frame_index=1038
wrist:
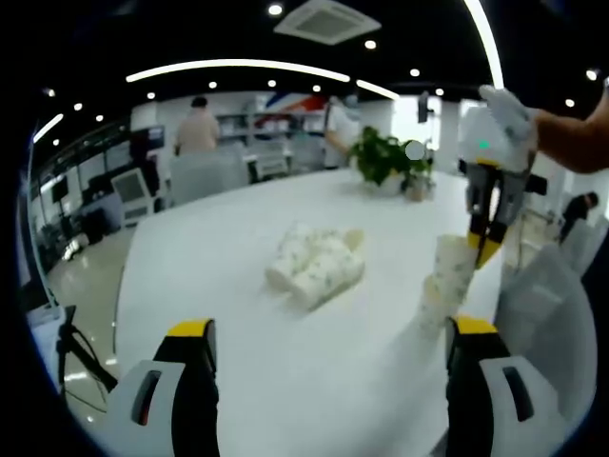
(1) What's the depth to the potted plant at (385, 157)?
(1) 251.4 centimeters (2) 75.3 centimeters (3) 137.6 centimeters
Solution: (2) 75.3 centimeters
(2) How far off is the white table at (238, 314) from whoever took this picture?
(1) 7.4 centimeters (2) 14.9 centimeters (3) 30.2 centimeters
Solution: (3) 30.2 centimeters
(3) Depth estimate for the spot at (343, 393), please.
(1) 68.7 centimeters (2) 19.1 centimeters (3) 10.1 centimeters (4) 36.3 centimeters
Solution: (2) 19.1 centimeters
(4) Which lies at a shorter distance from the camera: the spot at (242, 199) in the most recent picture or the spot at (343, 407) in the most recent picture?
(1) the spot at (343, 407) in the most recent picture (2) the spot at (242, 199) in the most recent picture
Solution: (1) the spot at (343, 407) in the most recent picture
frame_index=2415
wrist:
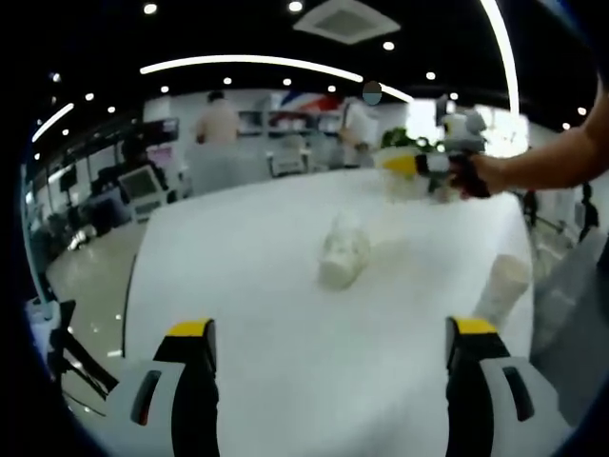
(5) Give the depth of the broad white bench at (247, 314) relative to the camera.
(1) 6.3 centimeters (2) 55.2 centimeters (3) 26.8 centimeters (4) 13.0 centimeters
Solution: (3) 26.8 centimeters
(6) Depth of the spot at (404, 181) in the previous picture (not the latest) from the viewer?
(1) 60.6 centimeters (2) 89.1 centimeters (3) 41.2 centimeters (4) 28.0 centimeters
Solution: (2) 89.1 centimeters
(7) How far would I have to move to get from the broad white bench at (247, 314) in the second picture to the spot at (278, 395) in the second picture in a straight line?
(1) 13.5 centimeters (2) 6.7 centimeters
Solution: (1) 13.5 centimeters
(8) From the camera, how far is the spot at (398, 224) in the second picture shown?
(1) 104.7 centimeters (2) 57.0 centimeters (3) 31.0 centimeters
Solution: (2) 57.0 centimeters
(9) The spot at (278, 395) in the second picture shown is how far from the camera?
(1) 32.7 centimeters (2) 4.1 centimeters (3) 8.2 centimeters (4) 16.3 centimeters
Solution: (4) 16.3 centimeters
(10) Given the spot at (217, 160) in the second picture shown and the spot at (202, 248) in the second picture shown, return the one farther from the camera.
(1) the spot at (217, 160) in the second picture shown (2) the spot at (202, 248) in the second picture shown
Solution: (1) the spot at (217, 160) in the second picture shown
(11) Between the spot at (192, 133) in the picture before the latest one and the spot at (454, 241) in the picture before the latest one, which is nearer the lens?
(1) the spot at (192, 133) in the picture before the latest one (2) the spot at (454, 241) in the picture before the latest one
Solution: (2) the spot at (454, 241) in the picture before the latest one
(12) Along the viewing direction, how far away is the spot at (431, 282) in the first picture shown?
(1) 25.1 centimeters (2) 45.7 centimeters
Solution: (1) 25.1 centimeters
